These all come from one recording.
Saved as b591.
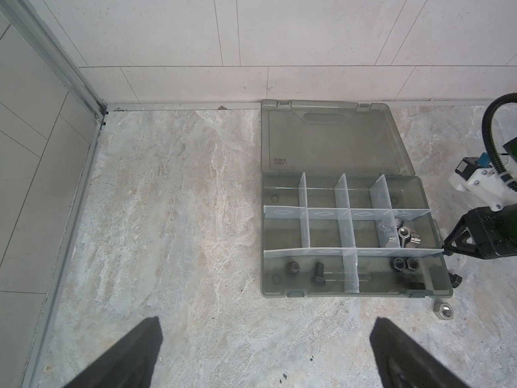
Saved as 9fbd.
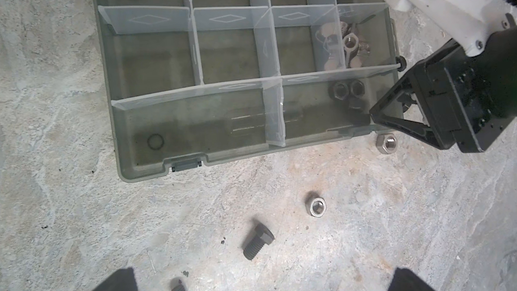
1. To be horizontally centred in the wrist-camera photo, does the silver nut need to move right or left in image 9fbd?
Left
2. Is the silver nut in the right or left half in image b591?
Right
